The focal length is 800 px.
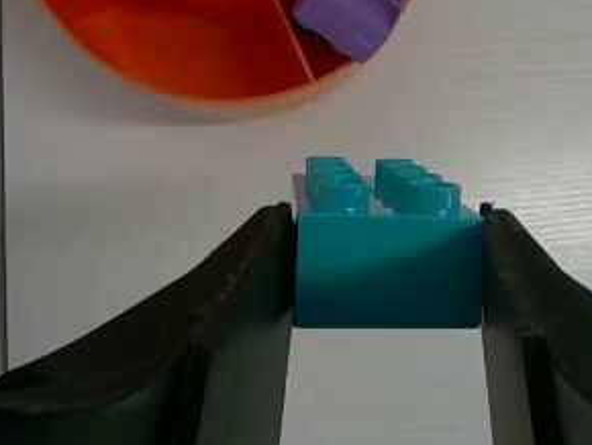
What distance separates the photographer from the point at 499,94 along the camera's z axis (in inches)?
14.81

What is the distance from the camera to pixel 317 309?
139mm

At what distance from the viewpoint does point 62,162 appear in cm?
37.3

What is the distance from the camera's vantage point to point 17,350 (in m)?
0.37

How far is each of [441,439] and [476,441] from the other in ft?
0.05

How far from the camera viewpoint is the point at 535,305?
9.4cm

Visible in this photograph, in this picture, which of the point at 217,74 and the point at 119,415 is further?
the point at 217,74

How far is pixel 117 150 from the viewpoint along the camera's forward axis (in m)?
0.37

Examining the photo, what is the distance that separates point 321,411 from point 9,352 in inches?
5.39

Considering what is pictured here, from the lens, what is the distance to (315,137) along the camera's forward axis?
37.5 cm

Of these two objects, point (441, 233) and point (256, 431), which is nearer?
point (256, 431)

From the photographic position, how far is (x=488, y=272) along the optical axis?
113 mm

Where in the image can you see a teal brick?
(386, 266)

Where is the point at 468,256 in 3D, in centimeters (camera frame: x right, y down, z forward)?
(3.0, 0.6, 13.6)

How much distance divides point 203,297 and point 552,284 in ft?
0.14

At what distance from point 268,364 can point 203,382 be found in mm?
35

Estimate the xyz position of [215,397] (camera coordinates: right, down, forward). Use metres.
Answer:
(-0.008, 0.018, 0.091)

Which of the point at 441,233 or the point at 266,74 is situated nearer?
the point at 441,233
